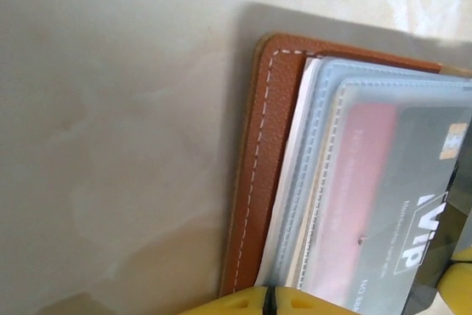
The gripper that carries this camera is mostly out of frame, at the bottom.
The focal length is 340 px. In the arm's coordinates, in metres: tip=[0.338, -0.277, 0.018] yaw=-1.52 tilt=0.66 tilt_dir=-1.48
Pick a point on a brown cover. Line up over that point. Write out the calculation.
Brown cover: pixel (281, 57)
Going straight down, the gripper lands at: (260, 294)
Offset right in the picture ≈ -0.001 m
Offset up in the picture ≈ 0.065 m
Picture right, in the arm's axes = (cos(yaw), sin(yaw)) = (cos(-1.52), sin(-1.52)) = (0.051, -0.999)
Picture up, in the arm's axes = (-sin(yaw), cos(yaw)) = (0.999, 0.051)
Move = offset right × picture right + offset up × picture up = -0.001 × (0.051, -0.999) + 0.065 × (0.999, 0.051) = (0.065, 0.004) m
Target = tip + move = (0.338, -0.277) + (0.065, 0.004) = (0.403, -0.273) m
Length of the move = √(0.065² + 0.004²) = 0.065 m
Lined up already (within 0.02 m)? 0.065 ≥ 0.02, so no
